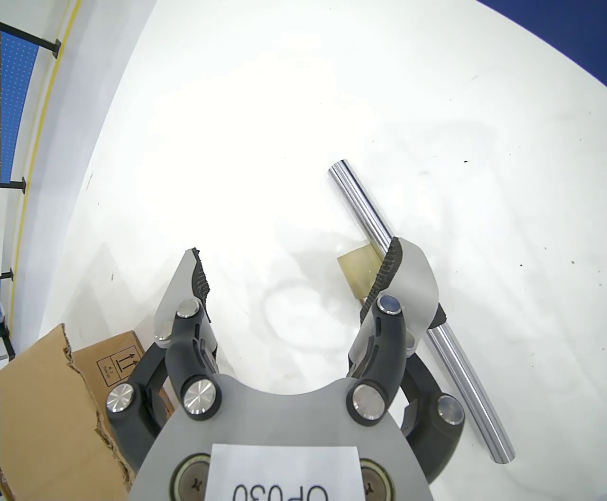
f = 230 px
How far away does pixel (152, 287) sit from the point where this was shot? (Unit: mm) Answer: 270 mm
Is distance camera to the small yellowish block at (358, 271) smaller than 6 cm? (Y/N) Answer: N
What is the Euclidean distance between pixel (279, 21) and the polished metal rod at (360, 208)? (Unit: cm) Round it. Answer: 17 cm
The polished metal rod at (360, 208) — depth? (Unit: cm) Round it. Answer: 15 cm
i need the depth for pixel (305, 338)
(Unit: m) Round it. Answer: 0.19 m
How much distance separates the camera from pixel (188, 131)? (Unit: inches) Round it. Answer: 9 in
